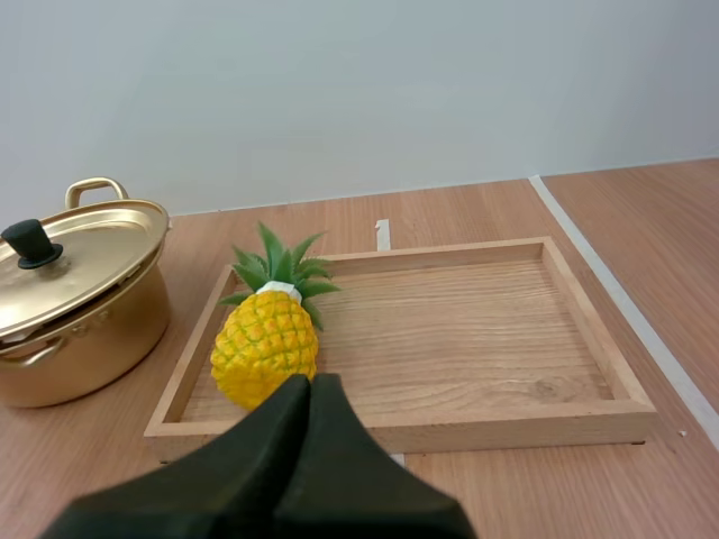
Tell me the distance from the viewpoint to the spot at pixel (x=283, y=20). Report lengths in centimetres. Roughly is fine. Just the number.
38
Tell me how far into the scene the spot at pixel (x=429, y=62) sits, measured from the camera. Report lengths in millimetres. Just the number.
399
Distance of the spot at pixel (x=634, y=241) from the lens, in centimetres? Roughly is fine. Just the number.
35
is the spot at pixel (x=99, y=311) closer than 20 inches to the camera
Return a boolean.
true
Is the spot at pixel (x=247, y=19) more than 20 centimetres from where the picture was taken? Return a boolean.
true
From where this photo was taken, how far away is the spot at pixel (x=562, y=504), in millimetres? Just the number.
197
